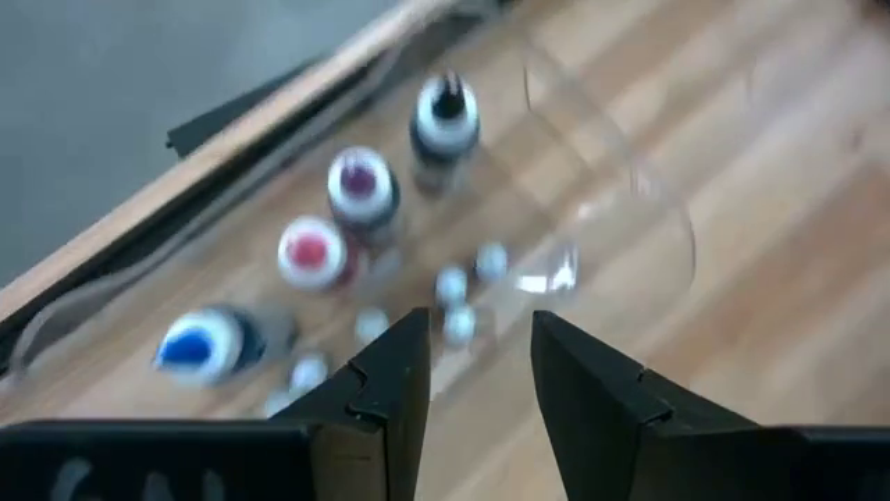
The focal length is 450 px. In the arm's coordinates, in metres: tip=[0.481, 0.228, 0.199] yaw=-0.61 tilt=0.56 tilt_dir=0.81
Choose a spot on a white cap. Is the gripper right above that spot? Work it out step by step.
White cap: at (313, 249)
Spot straight below the gripper: (440, 341)
Gap right in the image ≈ -0.060 m
Gap up in the image ≈ 0.036 m
Image right, in the arm's axes = (cos(yaw), sin(yaw)) = (cos(-0.61), sin(-0.61)) = (0.820, -0.573)
Image up, in the arm's axes = (-sin(yaw), cos(yaw)) = (0.573, 0.820)
Move = gap right × image right + gap up × image up = -0.060 × (0.820, -0.573) + 0.036 × (0.573, 0.820) = (-0.029, 0.064) m
Goal = tip + move = (0.481, 0.228) + (-0.029, 0.064) = (0.452, 0.292) m
Distance to move = √((-0.029)² + 0.064²) = 0.070 m
Lined up (within 0.02 m)? 0.070 ≥ 0.02, so no
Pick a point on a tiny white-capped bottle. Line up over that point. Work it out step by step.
Tiny white-capped bottle: at (224, 338)
Spot straight below the gripper: (440, 341)
Gap right in the image ≈ -0.098 m
Gap up in the image ≈ 0.000 m
Image right, in the arm's axes = (cos(yaw), sin(yaw)) = (cos(-0.61), sin(-0.61)) = (0.820, -0.573)
Image up, in the arm's axes = (-sin(yaw), cos(yaw)) = (0.573, 0.820)
Move = gap right × image right + gap up × image up = -0.098 × (0.820, -0.573) + 0.000 × (0.573, 0.820) = (-0.080, 0.056) m
Goal = tip + move = (0.481, 0.228) + (-0.080, 0.056) = (0.401, 0.284) m
Distance to move = √((-0.080)² + 0.056²) = 0.098 m
Lined up already (within 0.02 m)? 0.098 ≥ 0.02, so no
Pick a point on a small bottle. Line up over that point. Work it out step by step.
Small bottle: at (447, 125)
Spot straight below the gripper: (440, 341)
Gap right in the image ≈ -0.004 m
Gap up in the image ≈ 0.098 m
Image right, in the arm's axes = (cos(yaw), sin(yaw)) = (cos(-0.61), sin(-0.61)) = (0.820, -0.573)
Image up, in the arm's axes = (-sin(yaw), cos(yaw)) = (0.573, 0.820)
Move = gap right × image right + gap up × image up = -0.004 × (0.820, -0.573) + 0.098 × (0.573, 0.820) = (0.053, 0.083) m
Goal = tip + move = (0.481, 0.228) + (0.053, 0.083) = (0.534, 0.311) m
Distance to move = √(0.053² + 0.083²) = 0.098 m
Lined up already (within 0.02 m)? 0.098 ≥ 0.02, so no
